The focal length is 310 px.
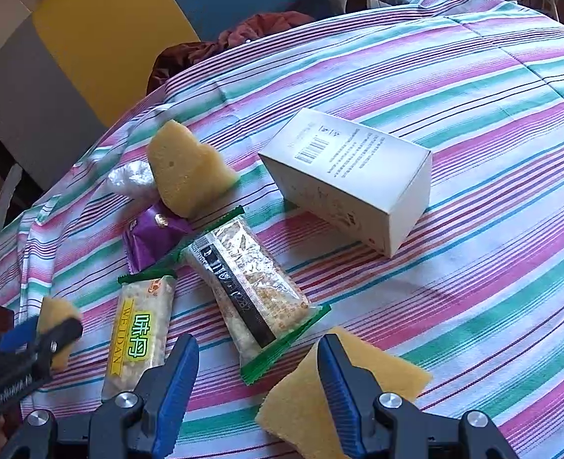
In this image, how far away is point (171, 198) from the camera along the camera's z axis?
21.7 cm

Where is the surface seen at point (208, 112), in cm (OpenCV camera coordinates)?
(-8.1, -13.6, 32.8)

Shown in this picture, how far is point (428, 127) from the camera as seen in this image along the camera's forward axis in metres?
0.22

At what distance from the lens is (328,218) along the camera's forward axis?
0.20 meters

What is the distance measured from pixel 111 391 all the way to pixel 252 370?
0.11m

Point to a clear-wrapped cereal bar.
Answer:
[252, 289]

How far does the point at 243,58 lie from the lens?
0.34 m

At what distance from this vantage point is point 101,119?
2.519ft

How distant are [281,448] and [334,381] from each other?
8.5 centimetres

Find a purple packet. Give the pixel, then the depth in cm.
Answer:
(154, 231), 22.2 cm

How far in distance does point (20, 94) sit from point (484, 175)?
1.11 meters

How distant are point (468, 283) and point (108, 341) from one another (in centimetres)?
26.6

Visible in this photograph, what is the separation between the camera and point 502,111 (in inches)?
8.15

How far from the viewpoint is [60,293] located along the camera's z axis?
0.26m

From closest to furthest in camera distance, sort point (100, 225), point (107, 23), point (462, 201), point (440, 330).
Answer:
1. point (440, 330)
2. point (462, 201)
3. point (100, 225)
4. point (107, 23)

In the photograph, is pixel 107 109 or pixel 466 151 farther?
pixel 107 109

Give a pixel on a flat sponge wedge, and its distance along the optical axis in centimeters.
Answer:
[304,415], 11.7 centimeters

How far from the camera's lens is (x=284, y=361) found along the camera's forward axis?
167 mm

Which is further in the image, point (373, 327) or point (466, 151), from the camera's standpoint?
point (466, 151)

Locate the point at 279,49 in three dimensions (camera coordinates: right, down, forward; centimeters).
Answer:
(0.1, -22.9, 34.4)
